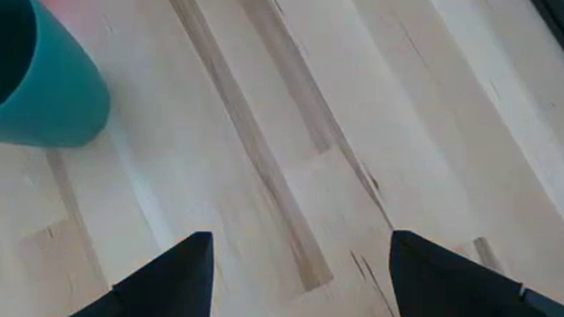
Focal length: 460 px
**From the camera, how far is the spot at <372, 7>? Round it. Use a full sentence.**
The picture puts the spot at <372, 7> at a depth of 12 in.

**How far apart are the spot at <536, 39> and the spot at <372, 7> in real space, point to point? Round it. Use a full sentence.**
Taking depth into account, the spot at <536, 39> and the spot at <372, 7> are 4 in apart.

**How far does the spot at <101, 111> lie from the point of view of this shot? Round it. Use a full sentence.**
The camera sees the spot at <101, 111> at a depth of 11 in.

**depth of the spot at <540, 205>
Round it. Use a full sentence.**
Along the camera's viewing axis, the spot at <540, 205> is 11 in out.

**Tell me how far into the scene the spot at <536, 39> sits, measured from the camera. Round it. Use a full sentence.**
The depth of the spot at <536, 39> is 11 in.

**In this picture, how far from the camera is the spot at <463, 73>? Round it. Use a full sentence.**
The spot at <463, 73> sits 11 in from the camera.

